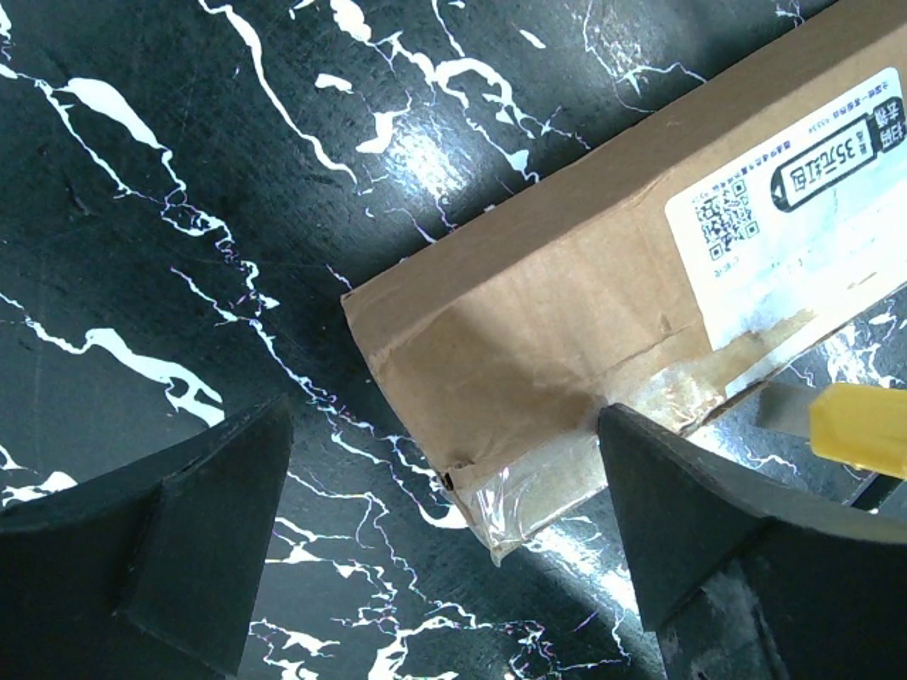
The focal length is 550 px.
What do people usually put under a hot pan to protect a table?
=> A trivet or heatproof mat
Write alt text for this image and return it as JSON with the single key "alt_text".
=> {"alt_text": "A cardboard parcel on a black marble-patterned surface, seen from above between two dark gripper fingers"}
gripper to the yellow utility knife near x=858, y=425: go left or go right?
=> Right.
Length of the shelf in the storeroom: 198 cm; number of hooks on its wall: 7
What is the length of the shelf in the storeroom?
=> 198 cm
If I'm looking through this camera, how far away is the yellow utility knife near x=858, y=425? Round it.
=> 0.13 m.
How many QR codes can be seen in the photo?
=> There is one QR code.
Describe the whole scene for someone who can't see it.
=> A brown cardboard box with a white printed label and some clear tape lies at an angle on a shiny black surface with white marble-like veins. Two dark gripper fingers reach in from the bottom of the view, and part of a yellow object shows at the right edge. Bright light reflects off the surface in a few places.
